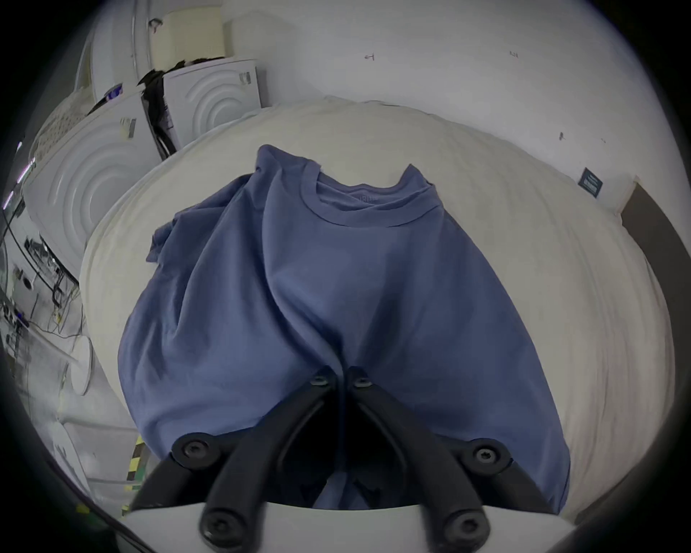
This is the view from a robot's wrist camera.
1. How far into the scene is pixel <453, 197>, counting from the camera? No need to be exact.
The depth is 22 centimetres.
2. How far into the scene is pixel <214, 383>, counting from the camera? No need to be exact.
The depth is 10 centimetres.
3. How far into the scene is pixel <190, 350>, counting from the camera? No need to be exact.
The depth is 11 centimetres.
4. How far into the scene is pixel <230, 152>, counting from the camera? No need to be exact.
The depth is 32 centimetres.
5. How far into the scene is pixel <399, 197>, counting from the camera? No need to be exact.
The depth is 20 centimetres.
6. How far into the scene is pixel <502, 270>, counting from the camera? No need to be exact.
The depth is 15 centimetres.
